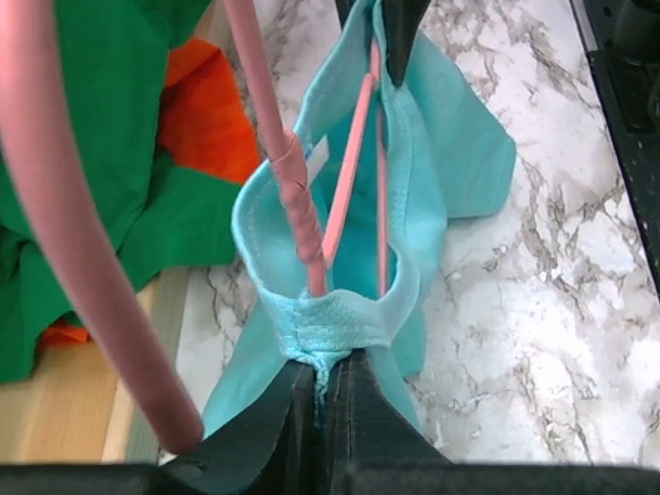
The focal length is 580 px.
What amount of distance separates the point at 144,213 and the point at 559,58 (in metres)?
0.418

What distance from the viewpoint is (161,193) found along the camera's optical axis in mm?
442

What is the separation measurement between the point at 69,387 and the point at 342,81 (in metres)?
0.328

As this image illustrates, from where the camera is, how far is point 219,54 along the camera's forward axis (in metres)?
0.540

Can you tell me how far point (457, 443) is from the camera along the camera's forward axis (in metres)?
0.389

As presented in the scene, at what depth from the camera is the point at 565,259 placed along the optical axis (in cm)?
45.6

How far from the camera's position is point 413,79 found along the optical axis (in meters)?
0.317

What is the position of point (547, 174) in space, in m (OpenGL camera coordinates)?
(0.189, 0.063, -0.501)

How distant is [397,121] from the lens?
0.274 m

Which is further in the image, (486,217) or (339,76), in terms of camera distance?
(486,217)

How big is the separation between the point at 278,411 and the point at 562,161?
0.473 meters

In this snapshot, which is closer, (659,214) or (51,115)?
(51,115)

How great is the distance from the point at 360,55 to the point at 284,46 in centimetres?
39.1

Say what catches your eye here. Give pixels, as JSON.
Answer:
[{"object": "pink hanger", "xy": [37, 177]}, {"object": "t-shirt", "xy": [433, 177]}]

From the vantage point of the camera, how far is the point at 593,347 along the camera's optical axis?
0.415 meters

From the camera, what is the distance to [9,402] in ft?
1.426

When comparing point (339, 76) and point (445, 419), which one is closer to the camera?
point (339, 76)

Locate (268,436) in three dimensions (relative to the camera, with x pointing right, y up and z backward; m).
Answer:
(-0.009, -0.029, -0.087)
